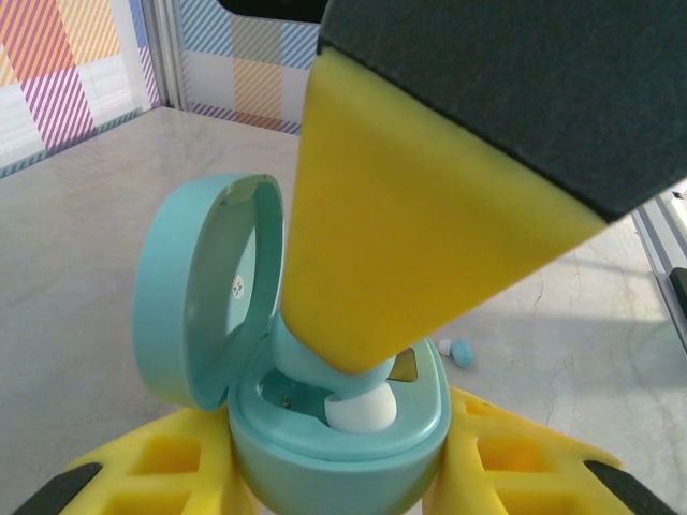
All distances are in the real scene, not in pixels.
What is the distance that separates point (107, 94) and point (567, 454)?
742 mm

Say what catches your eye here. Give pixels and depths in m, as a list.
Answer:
- open blue case (323, 445): 0.059 m

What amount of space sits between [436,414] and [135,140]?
0.626 meters

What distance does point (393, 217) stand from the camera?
0.147 ft

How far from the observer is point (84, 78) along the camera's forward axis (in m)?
0.589

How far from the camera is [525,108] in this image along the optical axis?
38 mm

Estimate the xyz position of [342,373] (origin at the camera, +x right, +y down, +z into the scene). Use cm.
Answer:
(0.1, 1.8, 6.4)

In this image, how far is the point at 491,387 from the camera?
0.304 meters

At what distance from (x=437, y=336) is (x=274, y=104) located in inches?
20.86

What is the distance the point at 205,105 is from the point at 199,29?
12.4 cm

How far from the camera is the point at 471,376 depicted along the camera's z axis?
31.0 cm

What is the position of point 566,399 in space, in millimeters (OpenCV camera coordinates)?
(164, 101, 300)

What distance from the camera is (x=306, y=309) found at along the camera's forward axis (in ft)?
0.191

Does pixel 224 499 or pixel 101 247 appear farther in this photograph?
pixel 101 247

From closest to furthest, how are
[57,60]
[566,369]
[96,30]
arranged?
[566,369] < [57,60] < [96,30]

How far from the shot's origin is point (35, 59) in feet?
1.702

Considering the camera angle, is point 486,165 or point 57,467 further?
point 57,467

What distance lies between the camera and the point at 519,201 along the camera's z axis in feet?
0.125
